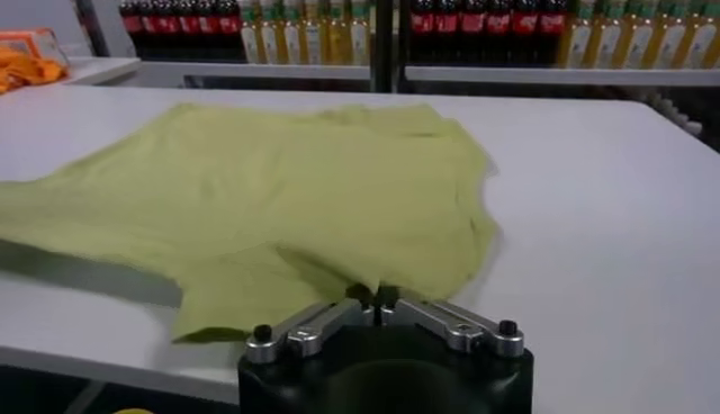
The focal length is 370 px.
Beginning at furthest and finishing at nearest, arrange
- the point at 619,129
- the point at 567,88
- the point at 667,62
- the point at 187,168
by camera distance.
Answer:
the point at 567,88 > the point at 667,62 > the point at 619,129 > the point at 187,168

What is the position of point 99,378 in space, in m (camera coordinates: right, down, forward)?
(-0.178, 0.112, 0.248)

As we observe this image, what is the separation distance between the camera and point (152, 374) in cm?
24.0

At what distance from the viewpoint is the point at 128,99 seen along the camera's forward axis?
2.360ft

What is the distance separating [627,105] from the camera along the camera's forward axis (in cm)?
61.6

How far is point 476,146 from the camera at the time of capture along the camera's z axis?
1.596 feet

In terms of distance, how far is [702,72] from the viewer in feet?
3.220

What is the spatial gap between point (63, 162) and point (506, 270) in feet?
1.878

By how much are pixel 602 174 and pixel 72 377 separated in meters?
0.538

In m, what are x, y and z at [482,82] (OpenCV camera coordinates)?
(0.408, -0.445, 1.285)

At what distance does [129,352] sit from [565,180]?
448mm

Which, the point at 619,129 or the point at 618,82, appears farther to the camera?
the point at 618,82

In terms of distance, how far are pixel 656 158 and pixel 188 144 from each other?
0.600 m

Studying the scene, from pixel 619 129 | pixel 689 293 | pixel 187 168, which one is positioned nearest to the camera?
pixel 689 293

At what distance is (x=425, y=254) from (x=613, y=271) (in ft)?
0.510

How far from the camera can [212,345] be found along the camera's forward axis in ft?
0.824

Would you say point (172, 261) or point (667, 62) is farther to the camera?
point (667, 62)

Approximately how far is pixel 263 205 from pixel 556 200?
0.305 meters

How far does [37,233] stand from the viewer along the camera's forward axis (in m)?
0.323

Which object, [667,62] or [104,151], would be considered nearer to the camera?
[104,151]

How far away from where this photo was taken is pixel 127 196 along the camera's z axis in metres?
0.394

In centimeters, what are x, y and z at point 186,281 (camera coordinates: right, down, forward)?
(-12.5, 5.0, 26.2)

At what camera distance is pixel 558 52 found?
106.2cm
